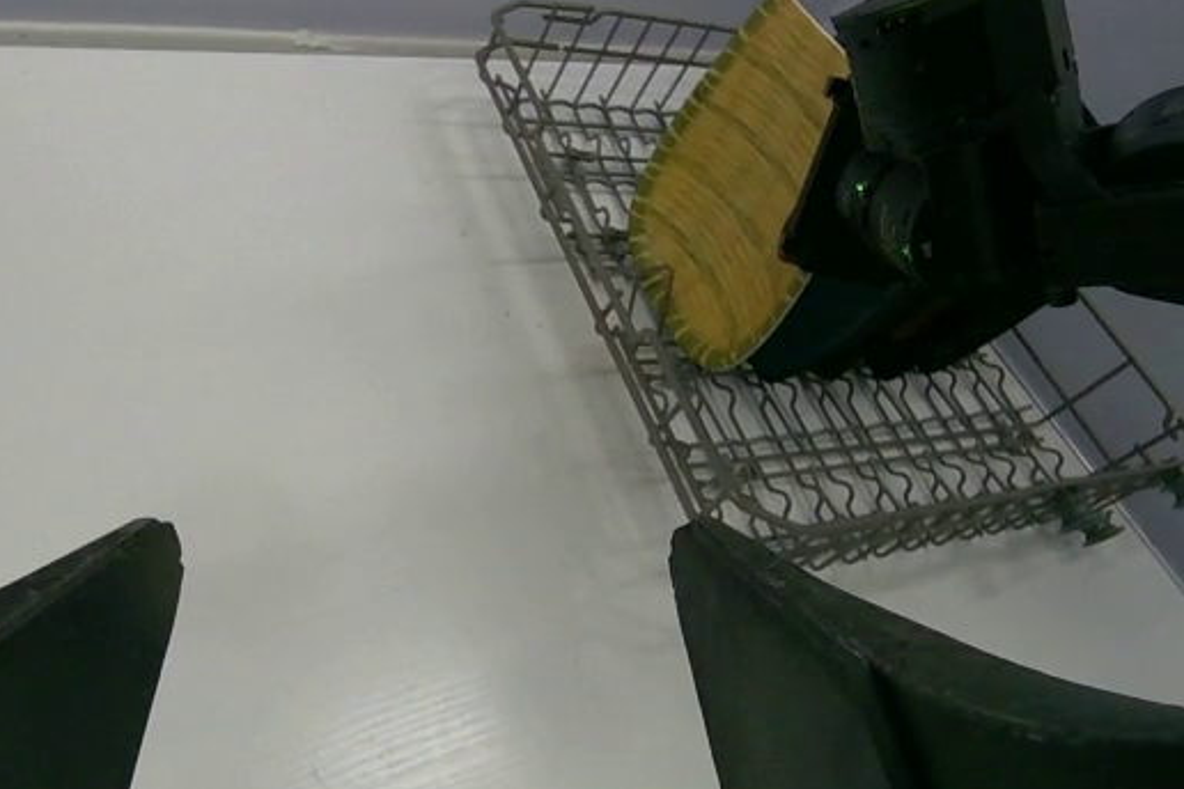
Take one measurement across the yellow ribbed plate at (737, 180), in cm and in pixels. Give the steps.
Actual size ≈ 21.6 cm
Edge pixels: (697, 363), (765, 0)
Size in pixels = √((765 − 697)² + (363 − 0)²) = 369 px
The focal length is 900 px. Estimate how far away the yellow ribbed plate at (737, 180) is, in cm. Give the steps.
Depth = focal length × actual size ÷ size in pixels = 900 × 21.6 ÷ 369 = 52.7 cm
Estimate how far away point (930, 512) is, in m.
0.559
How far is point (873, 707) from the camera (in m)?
0.079
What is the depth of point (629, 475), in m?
0.559
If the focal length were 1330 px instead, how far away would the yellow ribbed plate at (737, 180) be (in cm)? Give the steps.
Depth = focal length × actual size ÷ size in pixels = 1330 × 21.6 ÷ 369 = 77.9 cm
